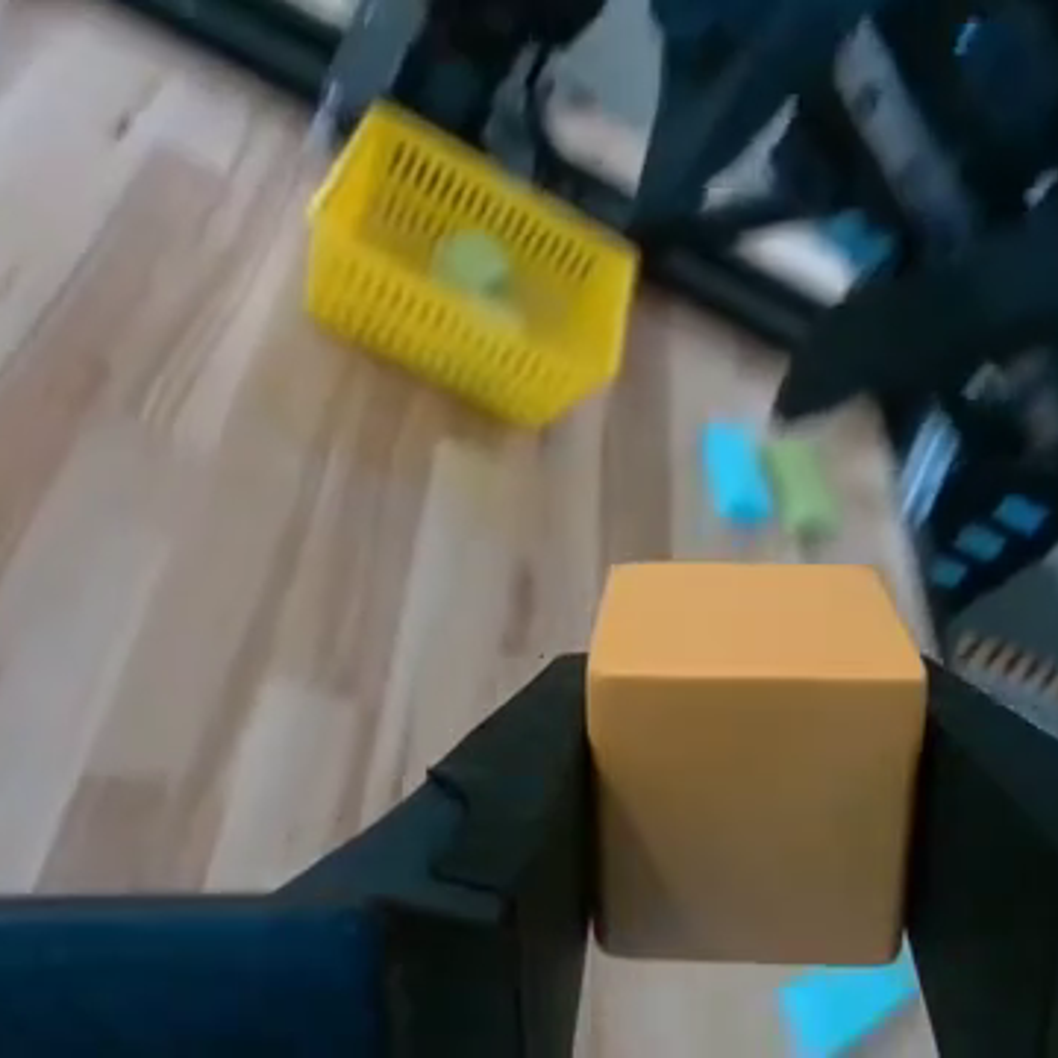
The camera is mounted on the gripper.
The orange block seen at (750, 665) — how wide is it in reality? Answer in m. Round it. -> 0.03 m
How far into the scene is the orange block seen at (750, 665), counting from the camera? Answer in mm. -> 86 mm
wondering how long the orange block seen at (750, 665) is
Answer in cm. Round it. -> 4 cm
